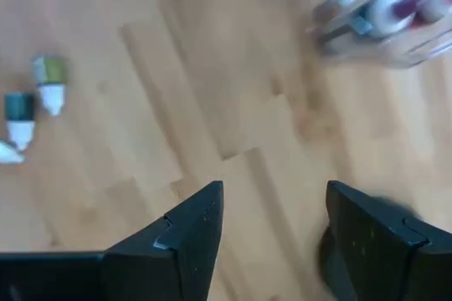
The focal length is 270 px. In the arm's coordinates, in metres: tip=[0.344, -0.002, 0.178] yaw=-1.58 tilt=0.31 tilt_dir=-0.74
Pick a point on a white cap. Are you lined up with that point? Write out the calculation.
White cap: at (51, 91)
Going straight down, the gripper lands at: (230, 145)
Error right in the image ≈ -0.153 m
Error up in the image ≈ 0.052 m
Image right, in the arm's axes = (cos(yaw), sin(yaw)) = (cos(-1.58), sin(-1.58)) = (-0.009, -1.000)
Image up, in the arm's axes = (-sin(yaw), cos(yaw)) = (1.000, -0.009)
Move = error right × image right + error up × image up = -0.153 × (-0.009, -1.000) + 0.052 × (1.000, -0.009) = (0.053, 0.153) m
New position = tip + move = (0.344, -0.002) + (0.053, 0.153) = (0.397, 0.151) m
Distance to move = √(0.053² + 0.153²) = 0.162 m
Lined up (within 0.02 m)? 0.162 ≥ 0.02, so no
